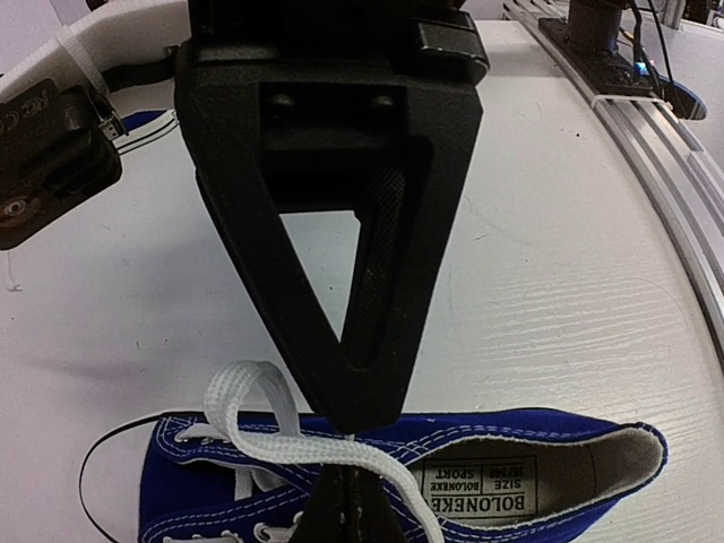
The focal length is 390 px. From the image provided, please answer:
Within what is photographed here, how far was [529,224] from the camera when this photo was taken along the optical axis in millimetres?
237

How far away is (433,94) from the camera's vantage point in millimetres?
74

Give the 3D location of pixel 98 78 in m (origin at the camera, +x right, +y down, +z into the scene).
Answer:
(-0.070, -0.052, 0.083)

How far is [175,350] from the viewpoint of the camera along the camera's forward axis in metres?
0.224

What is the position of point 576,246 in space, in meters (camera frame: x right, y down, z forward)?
(0.145, -0.012, 0.220)

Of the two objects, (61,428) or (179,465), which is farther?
(61,428)

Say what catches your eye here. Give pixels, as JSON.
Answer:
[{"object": "white lace", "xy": [328, 450]}]

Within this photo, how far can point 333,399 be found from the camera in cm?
7.7

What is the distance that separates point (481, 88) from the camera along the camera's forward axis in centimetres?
34.5

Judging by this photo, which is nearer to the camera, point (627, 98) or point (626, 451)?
point (626, 451)

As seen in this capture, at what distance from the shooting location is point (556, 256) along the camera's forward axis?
21.9 cm

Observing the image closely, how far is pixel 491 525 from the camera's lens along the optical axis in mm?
127

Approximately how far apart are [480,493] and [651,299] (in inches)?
6.27

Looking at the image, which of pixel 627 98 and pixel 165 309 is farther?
pixel 627 98

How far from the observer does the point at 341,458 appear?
0.257ft

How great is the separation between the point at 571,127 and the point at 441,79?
290mm

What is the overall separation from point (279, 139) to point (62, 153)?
0.193ft

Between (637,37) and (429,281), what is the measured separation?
0.422 m
